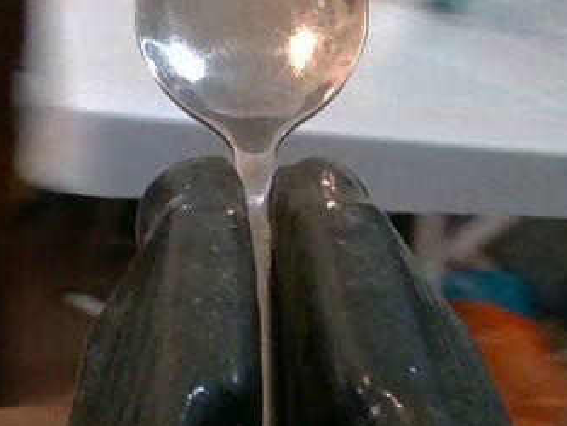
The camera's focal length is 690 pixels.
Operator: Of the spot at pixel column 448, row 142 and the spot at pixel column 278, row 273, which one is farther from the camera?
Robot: the spot at pixel column 448, row 142
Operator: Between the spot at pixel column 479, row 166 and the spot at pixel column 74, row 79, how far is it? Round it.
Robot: 8 inches
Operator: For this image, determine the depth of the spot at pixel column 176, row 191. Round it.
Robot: 3 inches
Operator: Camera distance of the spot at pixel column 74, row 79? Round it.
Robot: 12 inches
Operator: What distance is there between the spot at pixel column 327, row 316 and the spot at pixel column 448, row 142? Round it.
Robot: 11 inches
